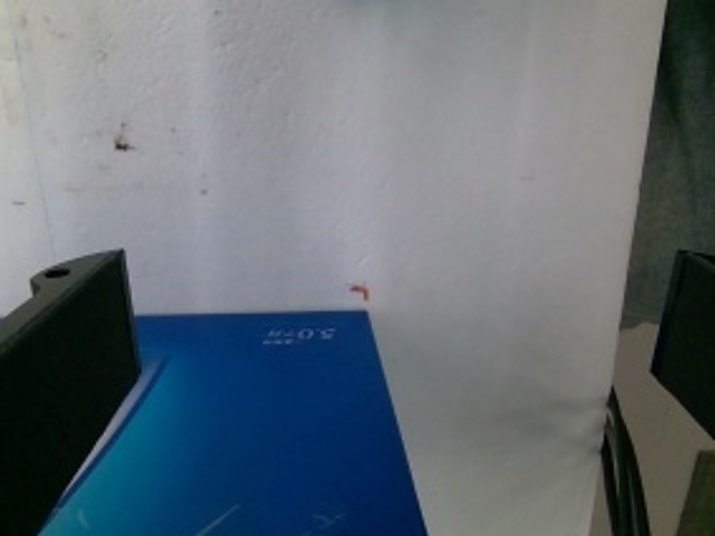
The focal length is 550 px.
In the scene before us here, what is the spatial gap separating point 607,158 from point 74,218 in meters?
0.264

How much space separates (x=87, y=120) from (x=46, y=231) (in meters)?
0.058

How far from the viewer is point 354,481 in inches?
6.60

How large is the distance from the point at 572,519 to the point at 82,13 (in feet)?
1.255

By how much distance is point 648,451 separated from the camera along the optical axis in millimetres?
1093

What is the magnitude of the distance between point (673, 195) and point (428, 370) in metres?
0.196

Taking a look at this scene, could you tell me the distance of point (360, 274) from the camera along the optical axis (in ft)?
0.920

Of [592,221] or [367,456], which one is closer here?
[367,456]

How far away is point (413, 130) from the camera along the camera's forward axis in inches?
10.29

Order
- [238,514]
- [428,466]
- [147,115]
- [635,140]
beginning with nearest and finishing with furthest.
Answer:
1. [238,514]
2. [147,115]
3. [635,140]
4. [428,466]

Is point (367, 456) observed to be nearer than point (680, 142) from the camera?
Yes

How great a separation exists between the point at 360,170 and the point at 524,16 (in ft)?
0.340

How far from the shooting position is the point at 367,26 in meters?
0.246

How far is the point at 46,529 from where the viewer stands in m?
0.154

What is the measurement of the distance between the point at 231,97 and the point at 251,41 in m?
0.026

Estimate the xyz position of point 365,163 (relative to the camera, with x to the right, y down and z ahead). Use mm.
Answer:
(4, -51, 264)

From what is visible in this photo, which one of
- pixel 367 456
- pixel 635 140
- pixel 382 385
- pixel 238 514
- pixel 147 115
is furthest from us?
pixel 635 140

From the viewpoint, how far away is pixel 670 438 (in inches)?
42.88

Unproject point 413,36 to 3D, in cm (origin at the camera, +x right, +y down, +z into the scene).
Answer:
(2.5, -10.6, 24.9)

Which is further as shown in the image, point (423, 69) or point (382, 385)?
point (423, 69)

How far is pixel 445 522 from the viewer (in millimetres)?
333

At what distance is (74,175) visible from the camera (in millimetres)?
253

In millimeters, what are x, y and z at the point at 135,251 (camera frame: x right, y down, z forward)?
(-109, -8, 266)
